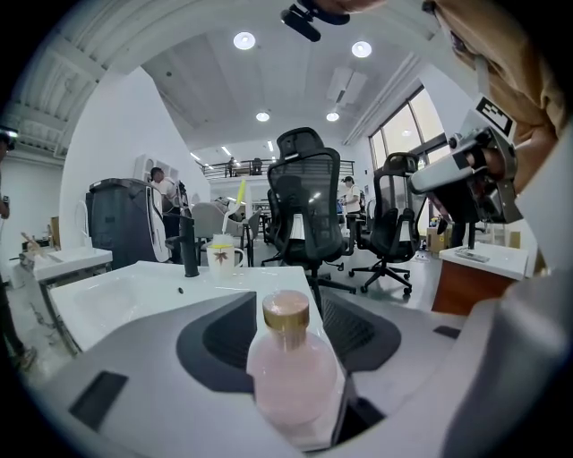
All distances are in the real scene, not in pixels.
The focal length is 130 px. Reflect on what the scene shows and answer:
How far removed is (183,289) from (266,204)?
18.570 feet

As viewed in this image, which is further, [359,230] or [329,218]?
[359,230]

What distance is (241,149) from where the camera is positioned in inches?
218.22

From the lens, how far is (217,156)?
18.414 feet

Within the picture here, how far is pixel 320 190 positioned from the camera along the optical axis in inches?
29.99

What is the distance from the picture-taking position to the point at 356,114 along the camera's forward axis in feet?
13.312

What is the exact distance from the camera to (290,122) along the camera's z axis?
4.704m

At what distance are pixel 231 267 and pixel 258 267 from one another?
9.0cm

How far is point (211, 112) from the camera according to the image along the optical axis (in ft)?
12.329

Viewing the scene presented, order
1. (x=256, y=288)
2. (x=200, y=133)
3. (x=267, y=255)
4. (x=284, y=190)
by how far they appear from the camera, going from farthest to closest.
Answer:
(x=200, y=133), (x=267, y=255), (x=284, y=190), (x=256, y=288)

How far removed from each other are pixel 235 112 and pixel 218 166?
2433 millimetres

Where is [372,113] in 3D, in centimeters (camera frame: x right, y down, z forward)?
(285.8, -398.9, 340.4)

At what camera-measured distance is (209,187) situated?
3919 mm

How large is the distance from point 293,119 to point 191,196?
472.8 cm

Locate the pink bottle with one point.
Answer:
(294, 379)

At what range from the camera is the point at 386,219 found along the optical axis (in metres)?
0.916

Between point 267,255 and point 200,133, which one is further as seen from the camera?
point 200,133

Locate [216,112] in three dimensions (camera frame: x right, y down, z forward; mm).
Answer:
(-2767, -4388, 3812)
